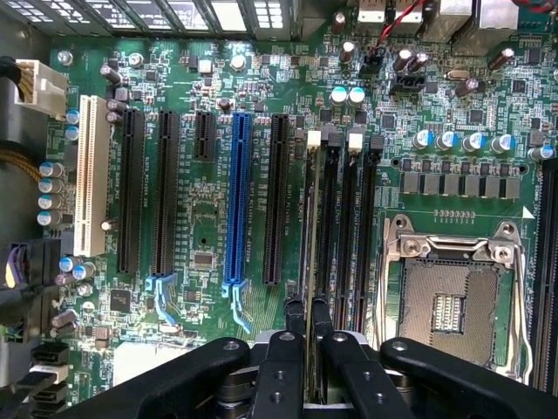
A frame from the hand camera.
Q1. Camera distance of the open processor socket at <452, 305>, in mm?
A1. 182 millimetres

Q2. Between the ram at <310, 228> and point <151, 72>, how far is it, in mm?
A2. 124 millimetres

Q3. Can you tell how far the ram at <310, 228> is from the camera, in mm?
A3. 184 millimetres

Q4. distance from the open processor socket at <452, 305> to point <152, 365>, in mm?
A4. 167 millimetres

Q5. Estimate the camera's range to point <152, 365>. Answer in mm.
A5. 189 millimetres

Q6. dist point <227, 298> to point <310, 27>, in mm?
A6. 155 millimetres

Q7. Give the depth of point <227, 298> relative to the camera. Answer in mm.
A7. 190 millimetres

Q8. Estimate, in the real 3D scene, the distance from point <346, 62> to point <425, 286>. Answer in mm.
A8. 127 millimetres

